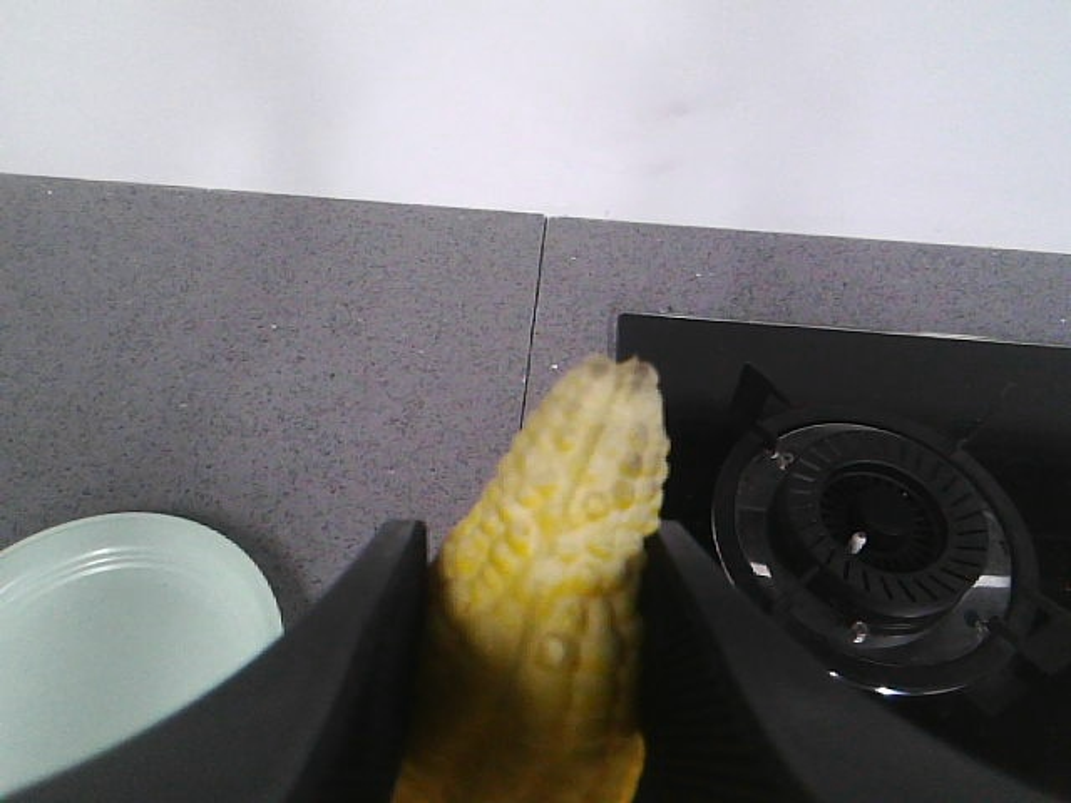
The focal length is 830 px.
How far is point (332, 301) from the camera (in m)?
0.606
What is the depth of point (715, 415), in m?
0.541
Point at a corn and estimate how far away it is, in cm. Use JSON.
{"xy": [529, 661], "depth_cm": 10.3}
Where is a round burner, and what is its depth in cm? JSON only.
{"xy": [864, 527], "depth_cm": 45.5}
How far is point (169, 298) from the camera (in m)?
0.603
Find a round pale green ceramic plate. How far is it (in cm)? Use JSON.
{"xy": [131, 611], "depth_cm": 44.6}
